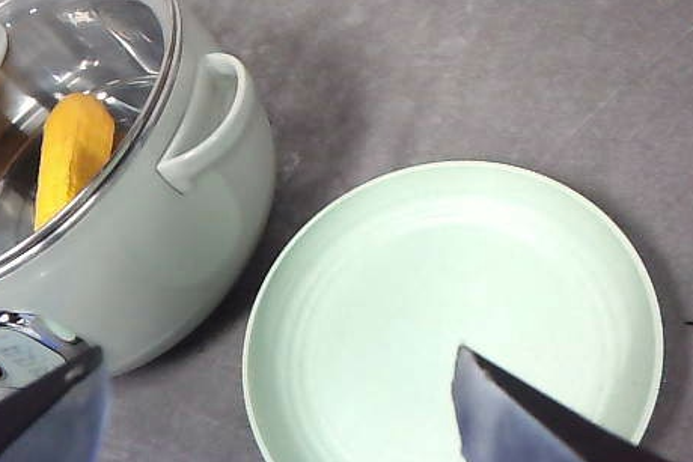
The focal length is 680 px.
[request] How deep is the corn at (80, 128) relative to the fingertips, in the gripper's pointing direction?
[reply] I'd say 31.7 cm.
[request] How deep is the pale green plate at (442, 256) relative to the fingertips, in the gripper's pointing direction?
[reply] I'd say 22.4 cm.
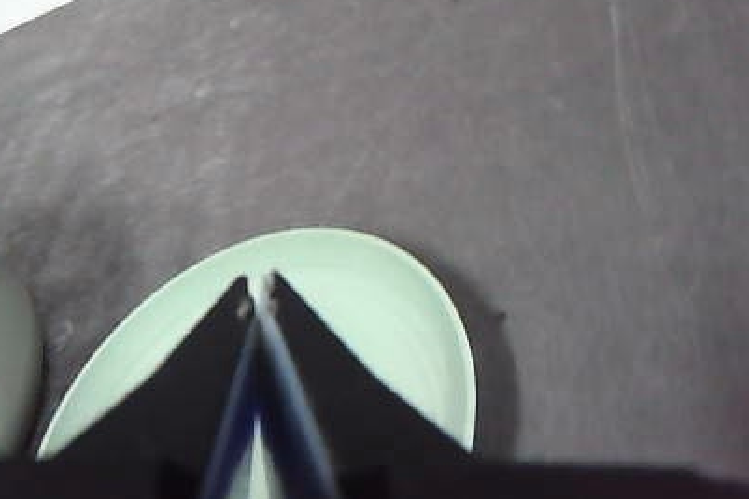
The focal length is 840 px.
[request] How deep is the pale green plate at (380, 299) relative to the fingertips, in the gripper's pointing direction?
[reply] I'd say 19.8 cm.
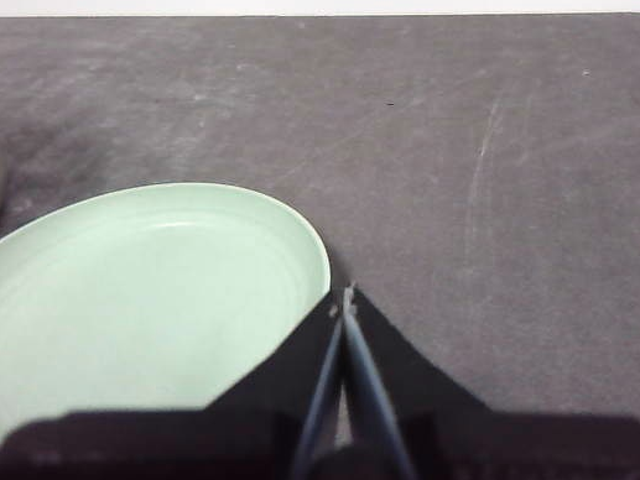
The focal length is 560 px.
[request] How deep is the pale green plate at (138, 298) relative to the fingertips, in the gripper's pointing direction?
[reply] I'd say 15.0 cm.
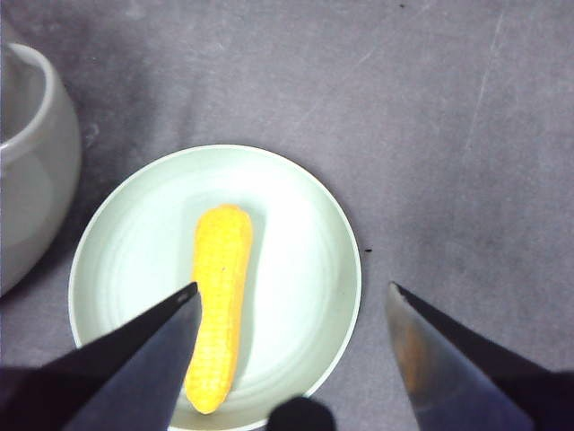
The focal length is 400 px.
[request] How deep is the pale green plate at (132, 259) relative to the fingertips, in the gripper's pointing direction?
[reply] I'd say 15.4 cm.
